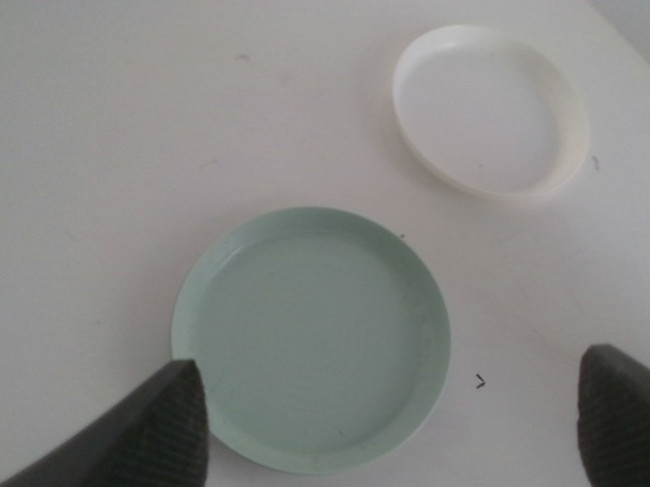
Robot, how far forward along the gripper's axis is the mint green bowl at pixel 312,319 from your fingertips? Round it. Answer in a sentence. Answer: Counting only the direction the gripper points, the mint green bowl at pixel 312,319 is ahead of the jaw tips by 0.30 m.
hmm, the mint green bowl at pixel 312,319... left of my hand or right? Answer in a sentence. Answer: To grasp the mint green bowl at pixel 312,319, the jaws have to slide left.
